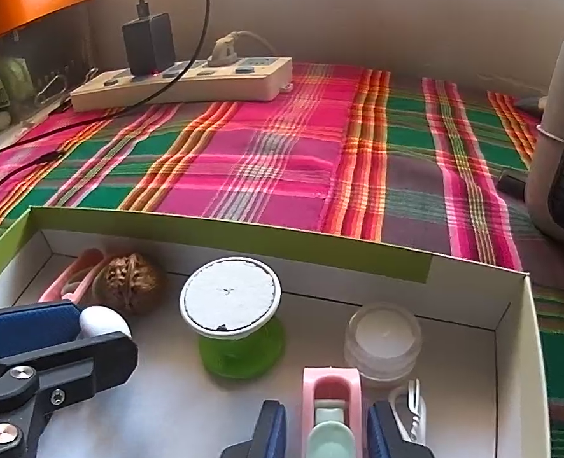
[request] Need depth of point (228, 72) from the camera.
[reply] 35.8cm
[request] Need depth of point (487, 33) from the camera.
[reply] 38.5cm
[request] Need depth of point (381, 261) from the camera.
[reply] 13.9cm
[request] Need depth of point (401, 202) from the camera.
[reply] 21.6cm
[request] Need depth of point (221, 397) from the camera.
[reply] 13.0cm
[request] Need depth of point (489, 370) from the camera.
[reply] 12.8cm
